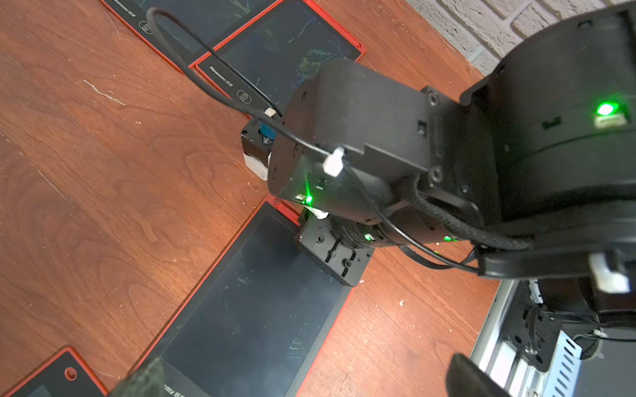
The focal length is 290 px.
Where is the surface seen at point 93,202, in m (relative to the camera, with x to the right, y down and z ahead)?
(-0.228, 0.004, 0.284)

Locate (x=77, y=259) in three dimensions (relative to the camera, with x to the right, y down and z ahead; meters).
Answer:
(-0.229, 0.055, 0.267)

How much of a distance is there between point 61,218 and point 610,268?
39.3cm

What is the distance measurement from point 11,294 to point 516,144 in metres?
0.390

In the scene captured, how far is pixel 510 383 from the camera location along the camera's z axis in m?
0.356

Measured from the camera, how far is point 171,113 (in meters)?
0.335

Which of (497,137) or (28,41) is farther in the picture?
(28,41)

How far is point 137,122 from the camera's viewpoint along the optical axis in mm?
320

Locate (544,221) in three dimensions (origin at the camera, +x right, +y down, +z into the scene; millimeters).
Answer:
(90, 9, 118)

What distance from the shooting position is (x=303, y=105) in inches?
5.77

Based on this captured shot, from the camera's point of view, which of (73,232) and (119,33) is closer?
(73,232)

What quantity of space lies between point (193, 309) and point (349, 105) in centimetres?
25.1

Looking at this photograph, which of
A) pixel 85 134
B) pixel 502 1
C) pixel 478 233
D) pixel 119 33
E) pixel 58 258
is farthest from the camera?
pixel 502 1

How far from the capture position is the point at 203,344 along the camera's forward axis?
0.276 m

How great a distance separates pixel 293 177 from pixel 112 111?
0.957 ft

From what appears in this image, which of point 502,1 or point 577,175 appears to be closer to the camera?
point 577,175

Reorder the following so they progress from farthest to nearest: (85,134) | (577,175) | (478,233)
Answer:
(85,134)
(478,233)
(577,175)

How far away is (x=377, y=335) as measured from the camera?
0.328 m

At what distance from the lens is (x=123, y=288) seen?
0.891ft

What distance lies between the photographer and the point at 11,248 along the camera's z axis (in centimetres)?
25.4

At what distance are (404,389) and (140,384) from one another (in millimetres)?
316

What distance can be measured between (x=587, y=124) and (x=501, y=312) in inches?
13.51

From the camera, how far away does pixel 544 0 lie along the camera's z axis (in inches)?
17.53
